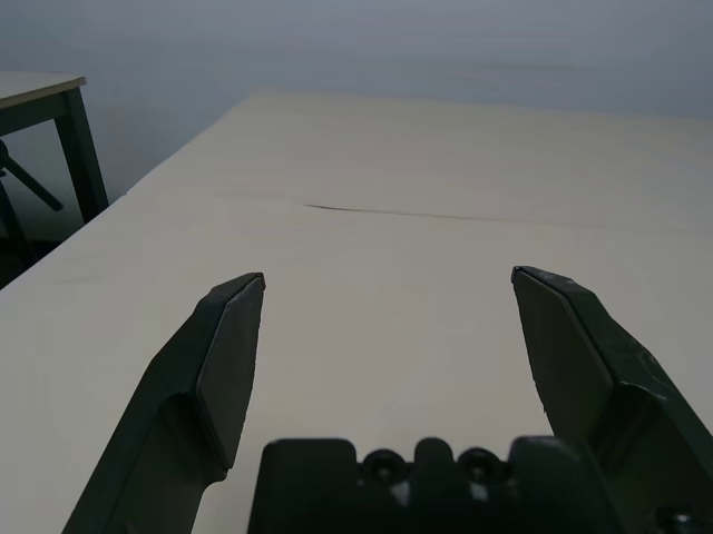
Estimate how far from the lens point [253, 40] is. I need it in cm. 94.8 centimetres, roughly.
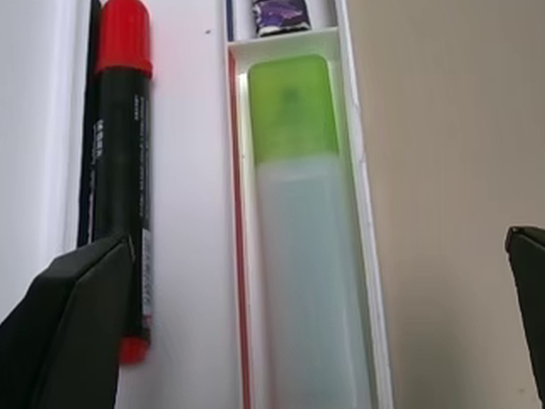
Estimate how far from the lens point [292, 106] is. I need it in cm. 21.5 centimetres, roughly.
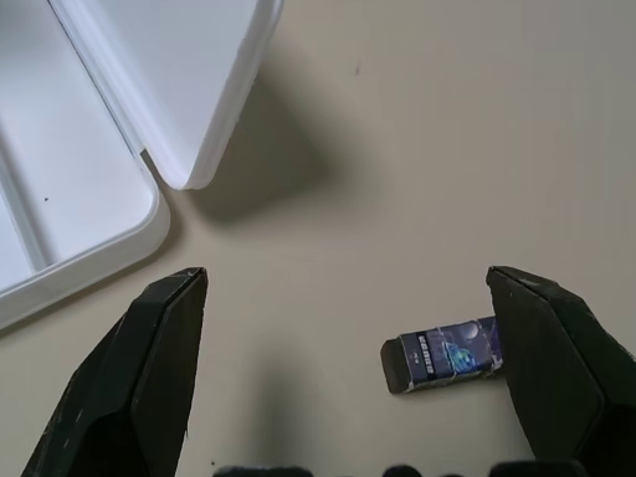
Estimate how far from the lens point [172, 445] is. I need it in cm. 9.3 centimetres, roughly.
